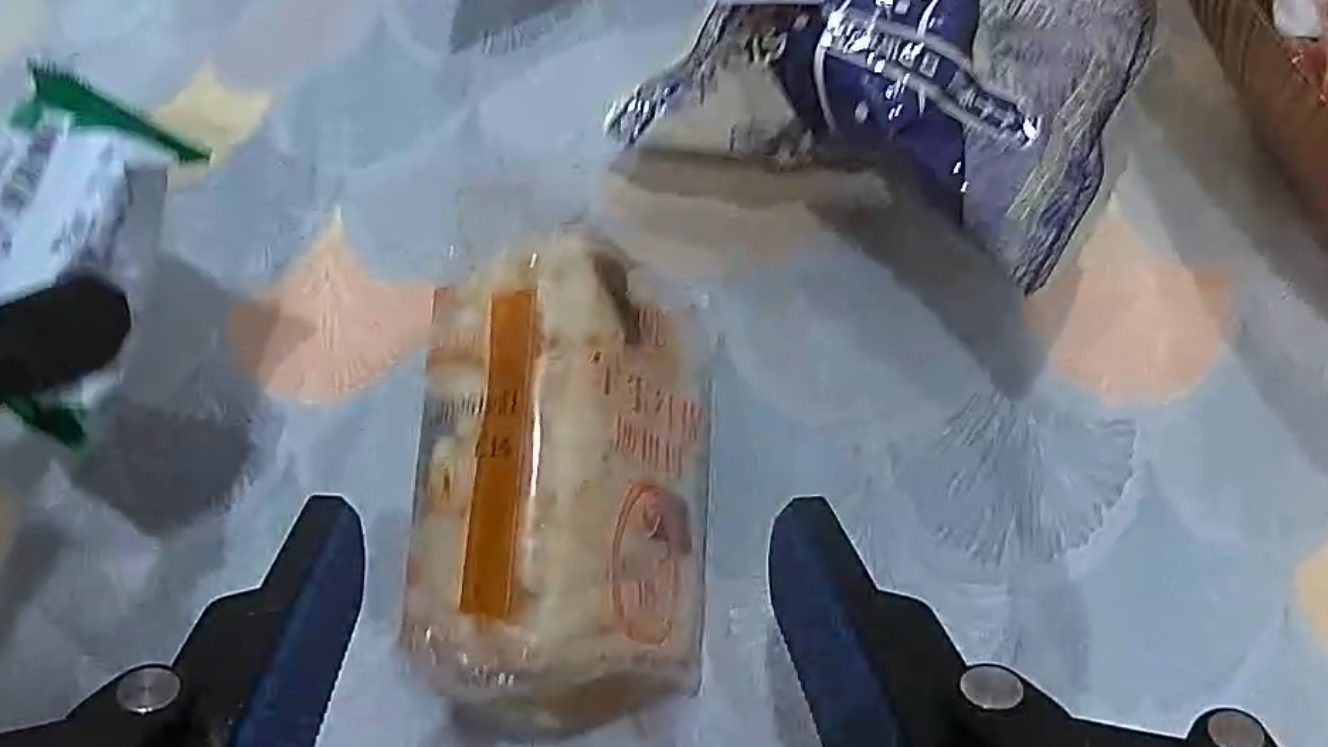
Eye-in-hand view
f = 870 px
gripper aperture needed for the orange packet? 5.1 cm
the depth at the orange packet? 13.4 cm
